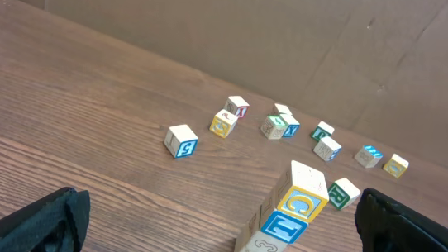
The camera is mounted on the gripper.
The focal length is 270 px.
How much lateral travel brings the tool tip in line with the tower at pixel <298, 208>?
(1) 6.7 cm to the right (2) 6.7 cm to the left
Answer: 1
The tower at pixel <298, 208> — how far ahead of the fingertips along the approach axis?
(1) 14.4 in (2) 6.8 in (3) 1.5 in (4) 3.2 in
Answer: 4
